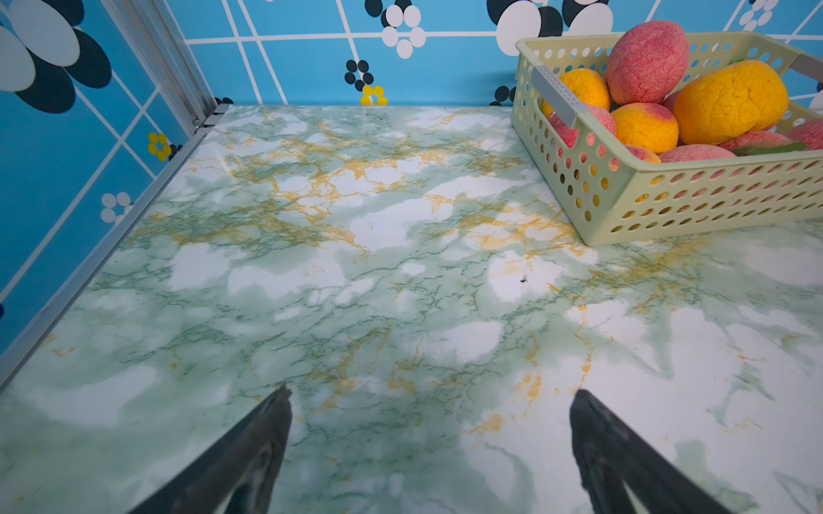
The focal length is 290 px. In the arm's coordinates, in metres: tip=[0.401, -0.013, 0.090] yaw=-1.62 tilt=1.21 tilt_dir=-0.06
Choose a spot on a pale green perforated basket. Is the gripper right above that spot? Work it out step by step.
Pale green perforated basket: pixel (713, 195)
Where the gripper would land: (421, 449)
Error right in the picture: about 0.211 m
Error up in the picture: about 0.137 m
Picture right, in the arm's axes = (cos(yaw), sin(yaw)) = (cos(-1.62), sin(-1.62)) = (-0.049, -0.999)
Picture up, in the arm's axes = (-sin(yaw), cos(yaw)) = (0.999, -0.049)
Move = error right * picture right + error up * picture up = 0.211 * (-0.049, -0.999) + 0.137 * (0.999, -0.049) = (0.127, -0.218) m
Goal = tip + move = (0.401, -0.013) + (0.127, -0.218) = (0.528, -0.231) m
Distance to move = sqrt(0.127^2 + (-0.218)^2) = 0.252 m
Lined up (within 0.02 m)? 0.252 >= 0.02, so no
